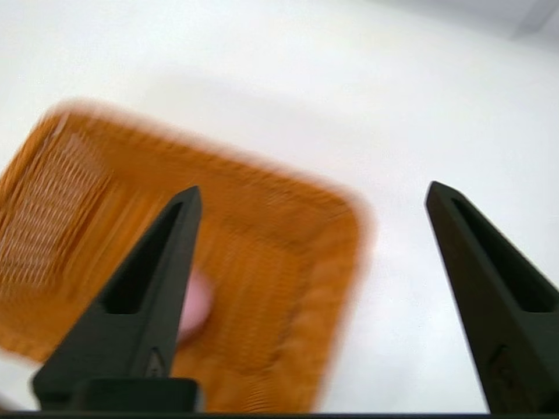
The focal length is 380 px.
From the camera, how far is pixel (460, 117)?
16.1in
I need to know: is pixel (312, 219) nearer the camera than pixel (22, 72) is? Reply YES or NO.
YES
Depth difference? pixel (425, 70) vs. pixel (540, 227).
3.0in
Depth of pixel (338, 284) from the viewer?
10.4in
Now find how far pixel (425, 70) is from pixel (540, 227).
8.3in
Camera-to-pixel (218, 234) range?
14.3in
